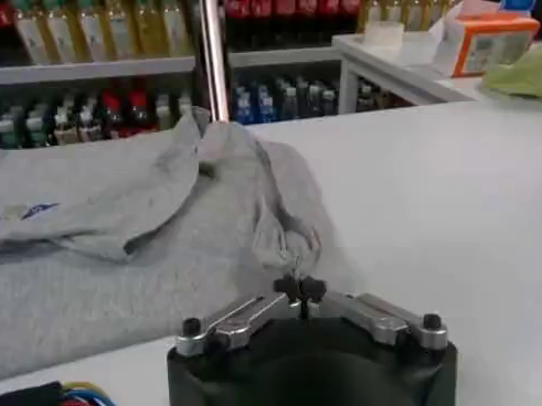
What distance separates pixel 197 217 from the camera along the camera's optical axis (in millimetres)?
287

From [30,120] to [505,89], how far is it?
46.82 inches

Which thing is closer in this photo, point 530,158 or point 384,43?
point 530,158

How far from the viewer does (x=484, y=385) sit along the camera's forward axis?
0.561 feet

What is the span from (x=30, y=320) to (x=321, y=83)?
124.6 centimetres

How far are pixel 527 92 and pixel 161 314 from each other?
590 mm

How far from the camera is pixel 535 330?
19.6cm

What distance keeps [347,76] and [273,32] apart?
28.8 centimetres

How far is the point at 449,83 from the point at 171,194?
0.531 meters

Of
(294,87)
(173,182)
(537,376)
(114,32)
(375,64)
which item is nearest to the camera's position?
(537,376)

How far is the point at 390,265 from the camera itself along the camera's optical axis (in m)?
0.244

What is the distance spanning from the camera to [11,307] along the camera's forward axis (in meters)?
0.224

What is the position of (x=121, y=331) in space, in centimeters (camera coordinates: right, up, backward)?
(-8.2, -7.1, -20.5)

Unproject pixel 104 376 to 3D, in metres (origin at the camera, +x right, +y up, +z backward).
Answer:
(-0.082, -0.086, -0.183)

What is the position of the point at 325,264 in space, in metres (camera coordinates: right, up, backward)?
(0.037, -0.042, -0.248)

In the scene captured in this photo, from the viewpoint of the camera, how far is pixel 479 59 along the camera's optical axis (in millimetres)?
622

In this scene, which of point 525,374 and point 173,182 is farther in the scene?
point 173,182

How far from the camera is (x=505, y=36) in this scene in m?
0.606

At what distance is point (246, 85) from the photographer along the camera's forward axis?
1.342 metres

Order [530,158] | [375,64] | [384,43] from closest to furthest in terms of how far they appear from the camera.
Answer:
1. [530,158]
2. [375,64]
3. [384,43]

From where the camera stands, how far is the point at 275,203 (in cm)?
30.2

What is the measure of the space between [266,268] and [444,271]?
0.390ft

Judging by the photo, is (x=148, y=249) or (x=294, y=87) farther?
(x=294, y=87)
